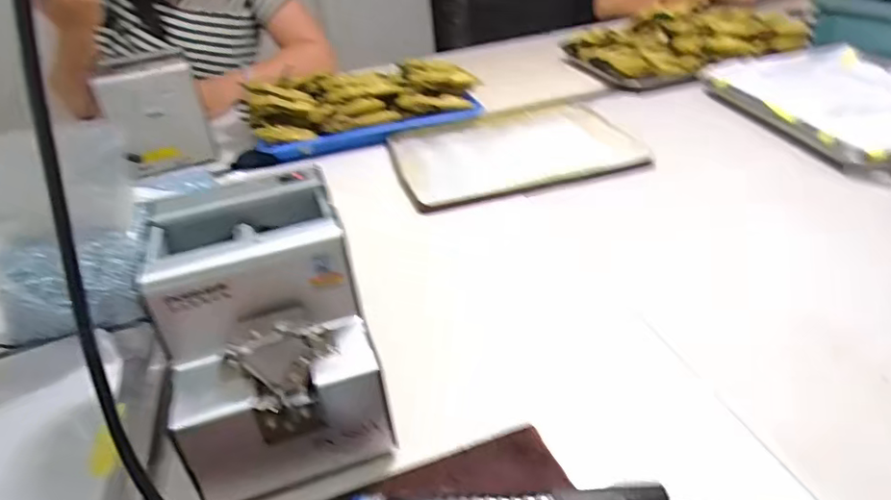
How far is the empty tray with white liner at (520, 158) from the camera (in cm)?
81.1
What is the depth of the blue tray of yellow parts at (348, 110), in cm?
91.7
